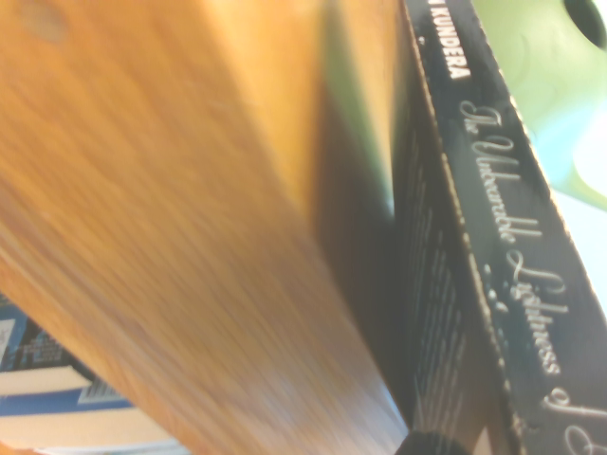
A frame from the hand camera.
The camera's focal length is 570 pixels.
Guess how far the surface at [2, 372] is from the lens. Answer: Approx. 29.4cm
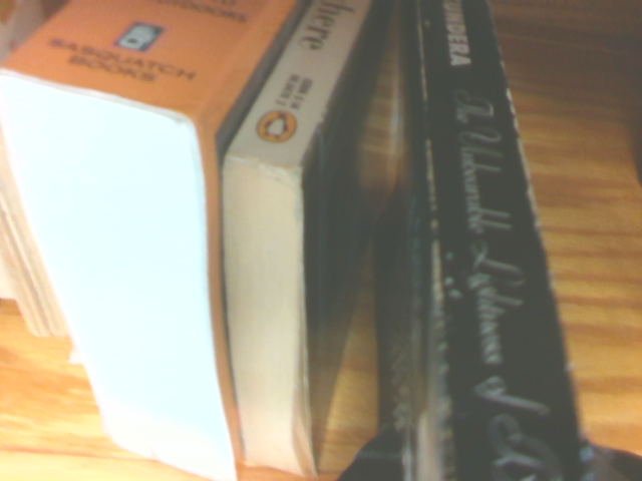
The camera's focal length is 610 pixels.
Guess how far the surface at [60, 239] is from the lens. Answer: Approx. 13.5cm
